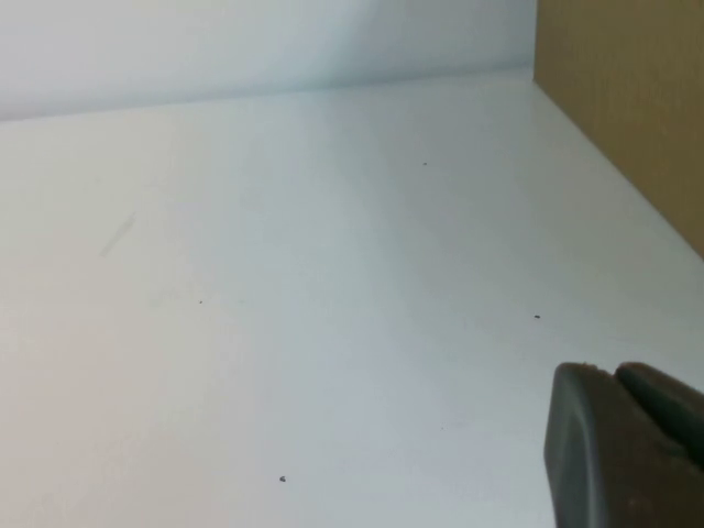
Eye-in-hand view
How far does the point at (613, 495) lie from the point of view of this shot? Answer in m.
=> 0.076 meters
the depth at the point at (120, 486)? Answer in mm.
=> 283 millimeters
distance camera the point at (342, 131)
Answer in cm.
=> 55.2 centimeters
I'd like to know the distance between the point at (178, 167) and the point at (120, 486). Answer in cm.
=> 30.1 centimeters
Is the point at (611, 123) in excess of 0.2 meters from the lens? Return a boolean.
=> true
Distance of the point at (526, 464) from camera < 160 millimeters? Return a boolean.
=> false
